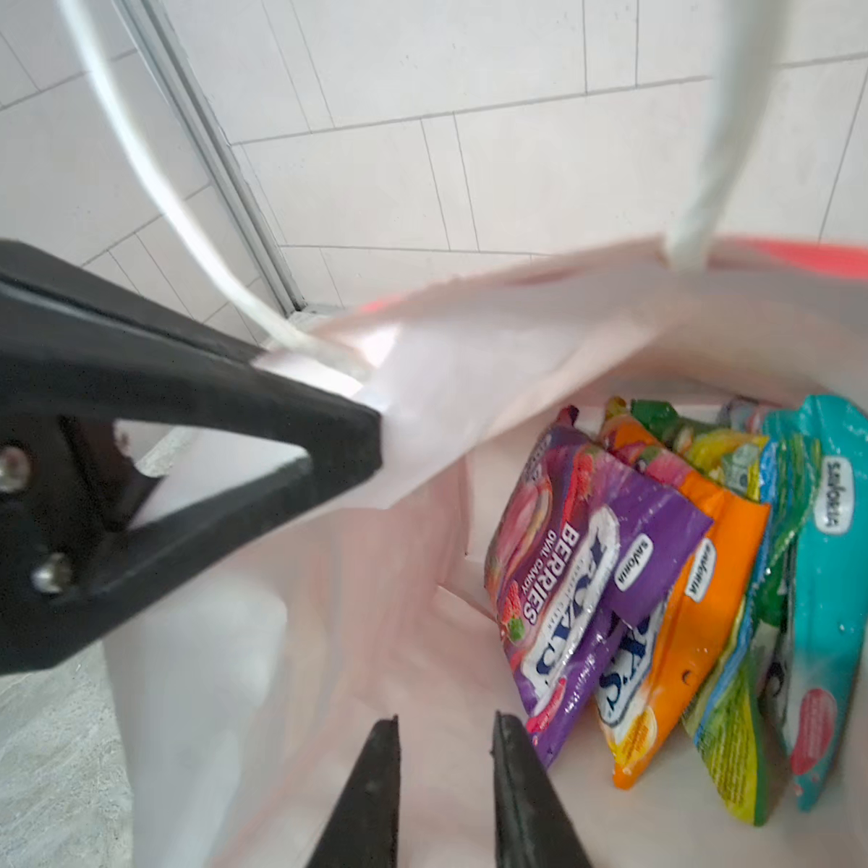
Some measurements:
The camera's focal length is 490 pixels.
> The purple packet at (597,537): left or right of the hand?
Pretty sure it's right.
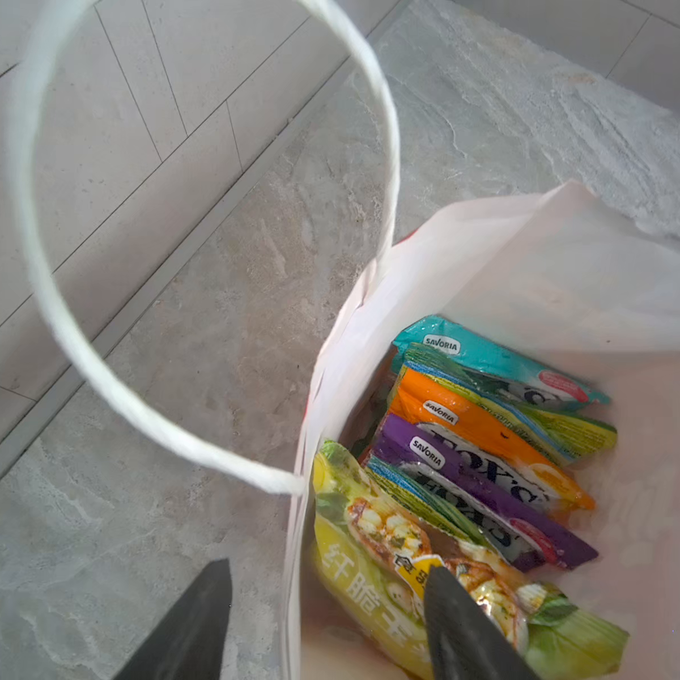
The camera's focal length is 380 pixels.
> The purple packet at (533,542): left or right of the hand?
Pretty sure it's right.
